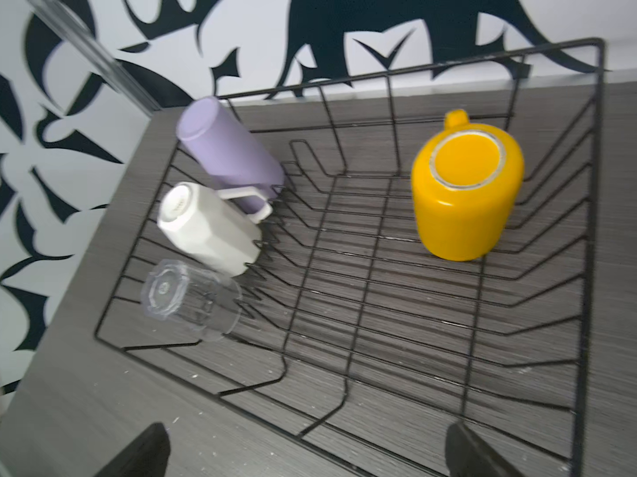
After a horizontal flip of the image, would the white mug at (x=208, y=228) sit on the right side of the yellow mug at (x=470, y=162)?
Yes.

If you scanned the image starting at its right edge, which would you reach last, the yellow mug at (x=470, y=162) or the white mug at (x=208, y=228)?
The white mug.

